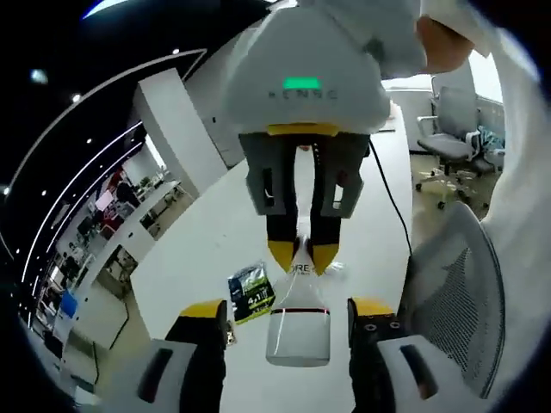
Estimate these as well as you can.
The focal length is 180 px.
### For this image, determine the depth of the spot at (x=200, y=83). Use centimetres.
262 cm.

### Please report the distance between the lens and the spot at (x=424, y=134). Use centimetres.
Close to 112 cm.

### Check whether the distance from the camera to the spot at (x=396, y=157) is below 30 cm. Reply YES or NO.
NO.

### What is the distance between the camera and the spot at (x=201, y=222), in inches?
Estimated at 32 in.

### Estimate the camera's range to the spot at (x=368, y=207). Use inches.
Around 19 in.

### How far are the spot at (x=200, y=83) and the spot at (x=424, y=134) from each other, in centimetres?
approx 385 cm

